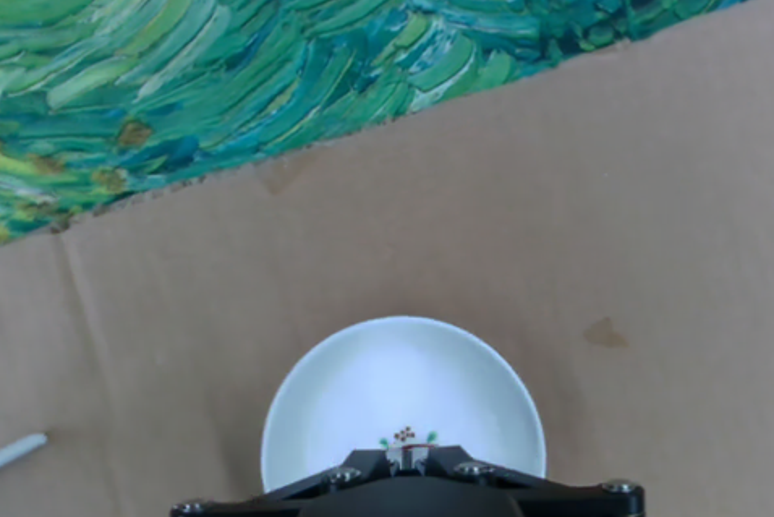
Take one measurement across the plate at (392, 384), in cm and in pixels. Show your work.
Real size ≈ 9.5 cm
Edges: (269, 407), (527, 393)
Size in the image = √((527 − 269)² + (407 − 393)²) = 258 px
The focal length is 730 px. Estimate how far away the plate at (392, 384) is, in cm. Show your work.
Distance from the camera = focal length × real size ÷ size in the image = 730 × 9.5 ÷ 258 = 26.9 cm
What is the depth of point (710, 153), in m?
0.281
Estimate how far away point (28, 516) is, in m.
0.287
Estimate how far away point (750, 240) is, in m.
0.281
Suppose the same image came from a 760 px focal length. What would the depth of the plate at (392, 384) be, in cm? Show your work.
Distance from the camera = focal length × real size ÷ size in the image = 760 × 9.5 ÷ 258 = 28.0 cm
